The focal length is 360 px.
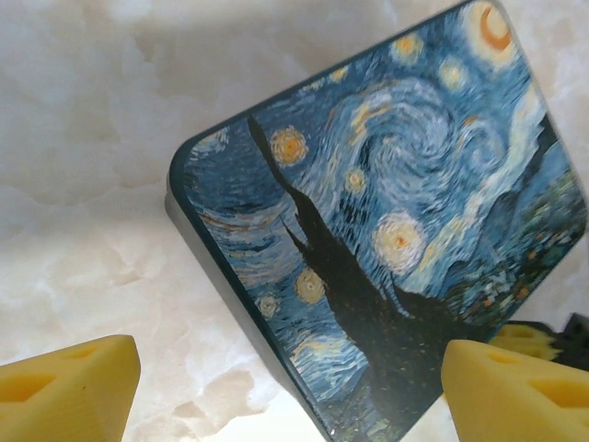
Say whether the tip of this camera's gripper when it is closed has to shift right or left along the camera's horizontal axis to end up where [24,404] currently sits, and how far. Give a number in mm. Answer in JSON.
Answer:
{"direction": "left", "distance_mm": 45}

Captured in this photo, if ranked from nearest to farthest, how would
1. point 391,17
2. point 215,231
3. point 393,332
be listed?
point 215,231 < point 393,332 < point 391,17

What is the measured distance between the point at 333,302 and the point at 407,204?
48mm

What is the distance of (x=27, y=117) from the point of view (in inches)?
6.23

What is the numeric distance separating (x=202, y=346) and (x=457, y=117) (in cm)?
15.9

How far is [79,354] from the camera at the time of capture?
0.261 feet

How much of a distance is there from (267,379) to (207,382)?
3.2 cm

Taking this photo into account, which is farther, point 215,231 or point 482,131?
point 482,131

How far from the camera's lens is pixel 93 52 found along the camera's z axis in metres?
0.17

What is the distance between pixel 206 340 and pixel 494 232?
0.14m

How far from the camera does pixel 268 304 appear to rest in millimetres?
116

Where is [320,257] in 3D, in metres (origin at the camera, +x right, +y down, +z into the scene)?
(0.011, 0.011, 0.123)

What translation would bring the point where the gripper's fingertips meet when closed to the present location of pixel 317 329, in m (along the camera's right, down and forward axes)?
(0.009, 0.001, 0.028)

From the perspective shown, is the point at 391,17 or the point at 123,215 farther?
the point at 391,17

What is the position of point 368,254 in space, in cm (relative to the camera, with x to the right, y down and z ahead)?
(2.9, 1.1, 13.1)

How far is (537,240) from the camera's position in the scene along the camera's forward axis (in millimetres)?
165

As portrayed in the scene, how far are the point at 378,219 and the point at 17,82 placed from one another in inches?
6.52

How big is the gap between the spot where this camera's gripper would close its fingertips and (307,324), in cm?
2.7

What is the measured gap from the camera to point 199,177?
4.32 inches

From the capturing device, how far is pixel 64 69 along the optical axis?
0.17m

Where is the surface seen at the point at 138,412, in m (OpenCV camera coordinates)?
(-0.070, 0.088, 0.167)

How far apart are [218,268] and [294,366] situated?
1.60 inches

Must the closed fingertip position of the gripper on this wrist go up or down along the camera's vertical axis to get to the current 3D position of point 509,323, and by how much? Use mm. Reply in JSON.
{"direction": "down", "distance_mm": 23}

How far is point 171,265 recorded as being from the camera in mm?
177

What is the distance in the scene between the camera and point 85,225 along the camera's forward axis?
0.16m

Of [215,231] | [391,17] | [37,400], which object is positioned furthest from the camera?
[391,17]

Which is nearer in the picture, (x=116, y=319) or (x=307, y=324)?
(x=307, y=324)
